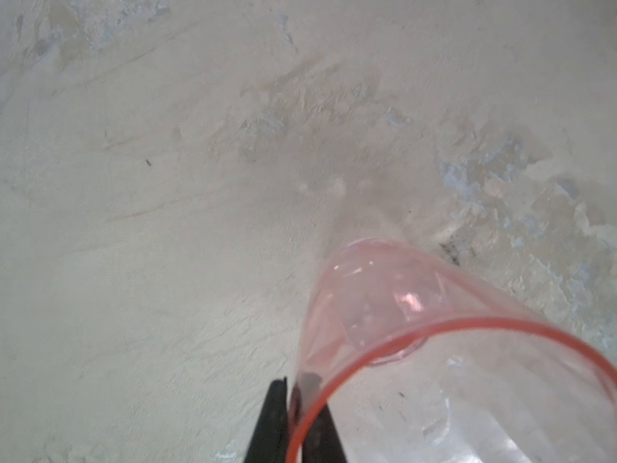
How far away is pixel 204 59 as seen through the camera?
7.66 inches

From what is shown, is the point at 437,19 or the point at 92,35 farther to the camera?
the point at 92,35

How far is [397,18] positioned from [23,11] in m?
0.253

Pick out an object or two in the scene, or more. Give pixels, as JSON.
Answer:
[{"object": "clear pink cup", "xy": [461, 358]}]

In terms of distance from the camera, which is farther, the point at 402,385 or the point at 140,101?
the point at 140,101

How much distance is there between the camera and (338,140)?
183mm

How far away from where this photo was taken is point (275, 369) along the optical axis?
179 millimetres

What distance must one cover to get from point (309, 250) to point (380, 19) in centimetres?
13.0

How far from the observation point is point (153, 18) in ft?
0.656

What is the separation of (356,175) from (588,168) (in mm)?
115

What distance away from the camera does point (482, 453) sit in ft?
0.533

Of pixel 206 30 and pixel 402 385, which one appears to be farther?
pixel 206 30

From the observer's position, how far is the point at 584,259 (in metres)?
0.166

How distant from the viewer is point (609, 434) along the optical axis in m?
0.159

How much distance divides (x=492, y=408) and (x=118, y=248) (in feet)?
0.714

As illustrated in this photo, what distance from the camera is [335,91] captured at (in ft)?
0.606

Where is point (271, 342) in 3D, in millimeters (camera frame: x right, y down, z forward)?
(-21, 57, 180)

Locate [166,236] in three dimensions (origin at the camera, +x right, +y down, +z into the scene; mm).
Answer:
(-85, 3, 190)
